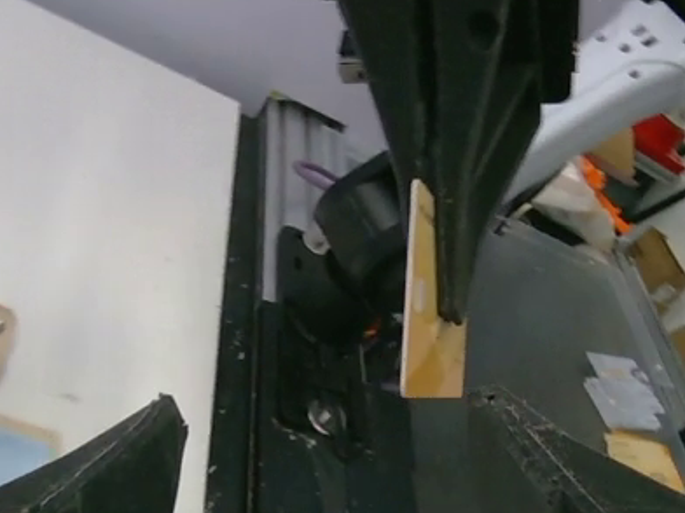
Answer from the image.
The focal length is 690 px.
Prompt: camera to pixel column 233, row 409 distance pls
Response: about 449 mm

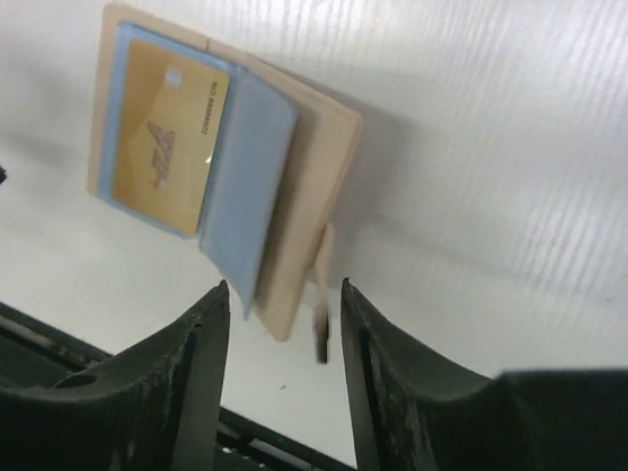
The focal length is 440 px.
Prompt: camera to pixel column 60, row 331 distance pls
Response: about 318 mm

